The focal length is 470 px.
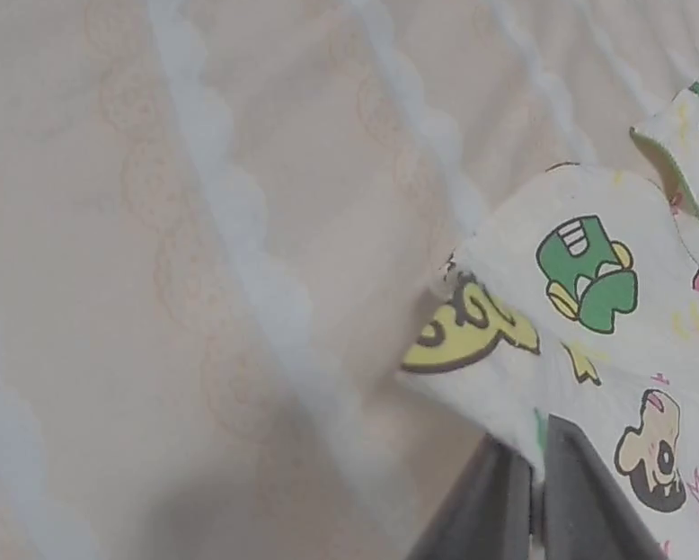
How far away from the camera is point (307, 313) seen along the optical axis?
0.452ft

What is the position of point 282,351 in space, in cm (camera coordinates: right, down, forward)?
(-1.8, 1.9, 13.3)

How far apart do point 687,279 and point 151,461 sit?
8.00 inches

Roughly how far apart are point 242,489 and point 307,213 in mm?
77

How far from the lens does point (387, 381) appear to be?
0.451 ft

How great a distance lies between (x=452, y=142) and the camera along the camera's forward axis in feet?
0.56

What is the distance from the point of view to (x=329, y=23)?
0.17 metres

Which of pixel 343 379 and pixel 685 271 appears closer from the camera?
pixel 343 379

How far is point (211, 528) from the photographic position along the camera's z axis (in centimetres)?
11.8

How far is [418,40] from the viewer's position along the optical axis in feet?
0.59

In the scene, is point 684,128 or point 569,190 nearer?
point 569,190

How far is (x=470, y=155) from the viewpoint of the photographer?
17.0 cm

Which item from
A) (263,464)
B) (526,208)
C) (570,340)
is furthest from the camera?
(526,208)

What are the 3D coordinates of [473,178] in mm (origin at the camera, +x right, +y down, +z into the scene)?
(45, -37, 168)

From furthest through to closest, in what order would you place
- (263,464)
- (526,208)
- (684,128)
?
(684,128)
(526,208)
(263,464)

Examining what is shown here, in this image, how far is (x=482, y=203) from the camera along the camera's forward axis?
6.55 inches

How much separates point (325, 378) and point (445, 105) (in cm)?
11.1

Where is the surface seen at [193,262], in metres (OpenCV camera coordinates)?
(-0.042, -0.004, 0.133)

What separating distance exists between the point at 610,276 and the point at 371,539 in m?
0.12

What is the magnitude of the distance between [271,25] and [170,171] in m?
0.07

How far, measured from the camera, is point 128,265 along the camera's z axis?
0.13 m

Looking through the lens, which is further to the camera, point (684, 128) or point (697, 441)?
point (684, 128)

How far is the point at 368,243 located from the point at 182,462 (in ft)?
0.26
